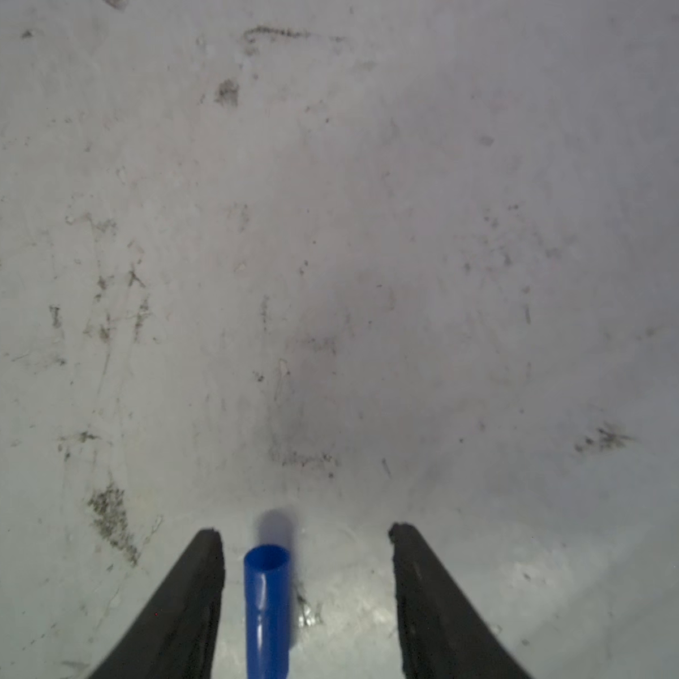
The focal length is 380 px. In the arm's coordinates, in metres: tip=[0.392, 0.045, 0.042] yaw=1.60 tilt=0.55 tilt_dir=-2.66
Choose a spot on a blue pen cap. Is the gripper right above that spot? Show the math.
Blue pen cap: pixel (267, 606)
Spot straight below the gripper: (318, 504)
Offset right in the image: about -0.013 m
Offset up in the image: about -0.024 m
Image right, in the arm's axes = (cos(yaw), sin(yaw)) = (cos(1.60), sin(1.60)) = (-0.029, 1.000)
Image up, in the arm's axes = (-sin(yaw), cos(yaw)) = (-1.000, -0.029)
Move = offset right * image right + offset up * image up = -0.013 * (-0.029, 1.000) + (-0.024) * (-1.000, -0.029) = (0.024, -0.012) m
Target = tip + move = (0.392, 0.045) + (0.024, -0.012) = (0.416, 0.033) m
Length of the move = sqrt(0.024^2 + (-0.012)^2) = 0.027 m
Lined up (within 0.02 m)? 0.027 >= 0.02, so no
